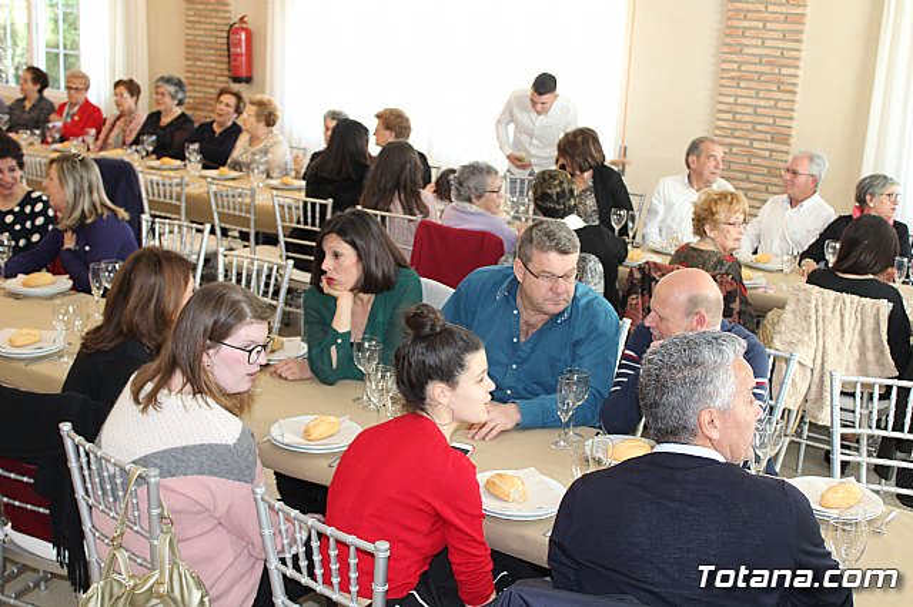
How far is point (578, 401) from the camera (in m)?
2.87
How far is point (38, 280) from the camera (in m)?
4.42
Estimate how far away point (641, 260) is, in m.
5.60
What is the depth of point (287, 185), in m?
7.38
